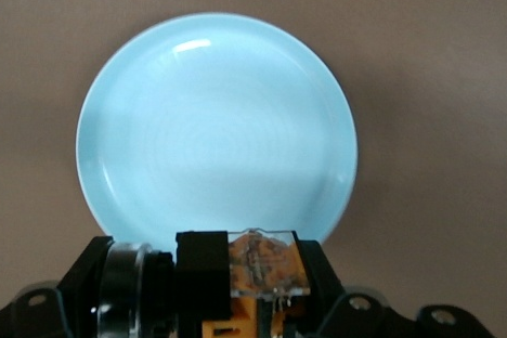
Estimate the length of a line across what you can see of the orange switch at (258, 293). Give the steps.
Real span ≈ 2.3 cm
Opposite edges: (230, 285), (304, 308)
Apparent span = √((304 - 230)² + (308 - 285)²) = 77 px
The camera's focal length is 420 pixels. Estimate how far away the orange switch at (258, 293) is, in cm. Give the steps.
Depth = focal length · real span / apparent span = 420 · 2.3 / 77 = 12.5 cm
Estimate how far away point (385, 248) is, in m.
0.304
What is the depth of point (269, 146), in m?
0.289
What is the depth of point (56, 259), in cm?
31.0
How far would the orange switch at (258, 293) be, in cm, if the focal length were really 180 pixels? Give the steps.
Depth = focal length · real span / apparent span = 180 · 2.3 / 77 = 5.4 cm
